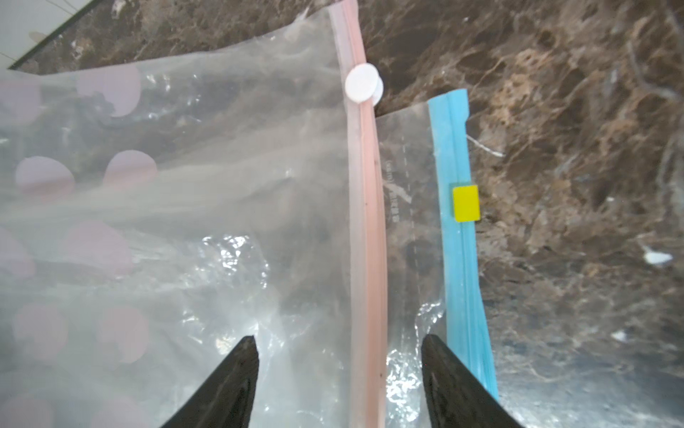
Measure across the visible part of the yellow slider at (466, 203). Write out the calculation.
Physical size: about 1.5 cm
Edges: (465, 186), (467, 221)
Apparent size = sqrt((467 - 465)^2 + (221 - 186)^2) = 35 px
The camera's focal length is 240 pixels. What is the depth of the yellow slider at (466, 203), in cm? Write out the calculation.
Depth = focal length * physical size / apparent size = 240 * 1.5 / 35 = 10.3 cm
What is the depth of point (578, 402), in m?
0.098
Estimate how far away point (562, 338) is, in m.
0.099
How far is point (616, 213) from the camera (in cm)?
9.4
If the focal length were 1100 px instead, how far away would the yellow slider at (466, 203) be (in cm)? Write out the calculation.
Depth = focal length * physical size / apparent size = 1100 * 1.5 / 35 = 47.1 cm
